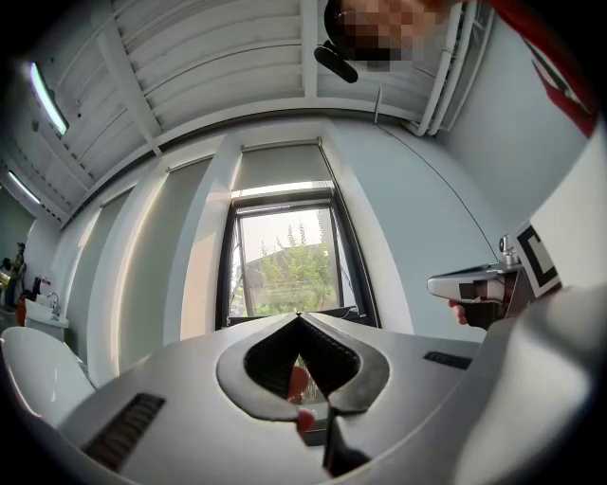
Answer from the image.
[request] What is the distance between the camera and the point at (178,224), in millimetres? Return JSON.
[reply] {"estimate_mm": 788}
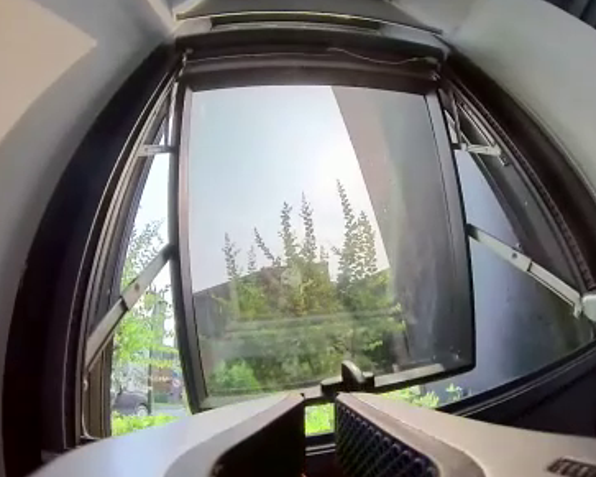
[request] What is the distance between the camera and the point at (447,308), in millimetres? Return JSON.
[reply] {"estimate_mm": 548}
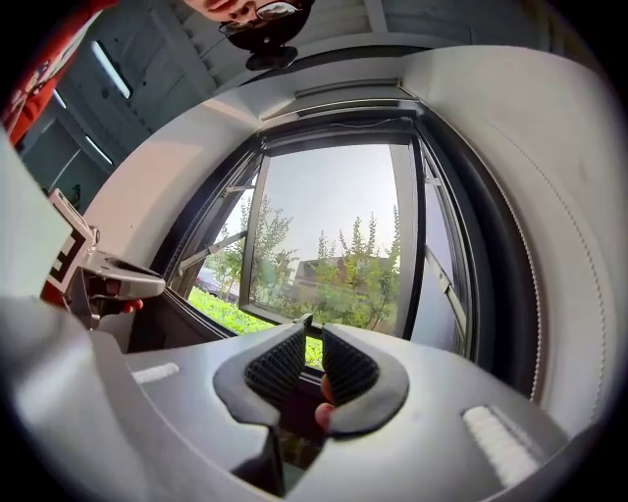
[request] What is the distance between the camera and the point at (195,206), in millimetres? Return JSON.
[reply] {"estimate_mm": 399}
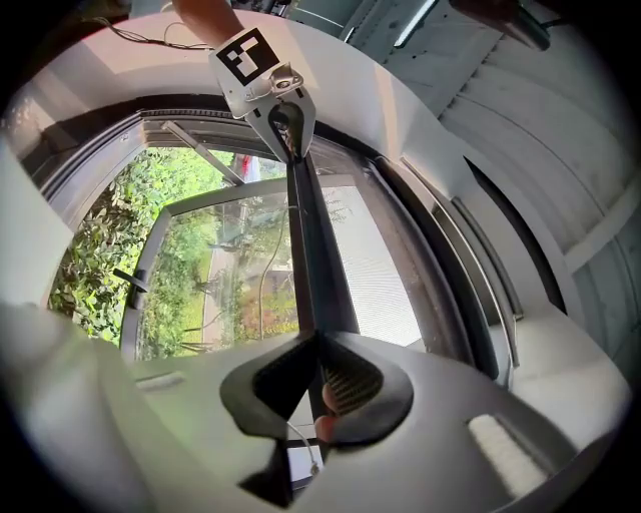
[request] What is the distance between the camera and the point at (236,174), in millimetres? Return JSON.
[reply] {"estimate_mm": 433}
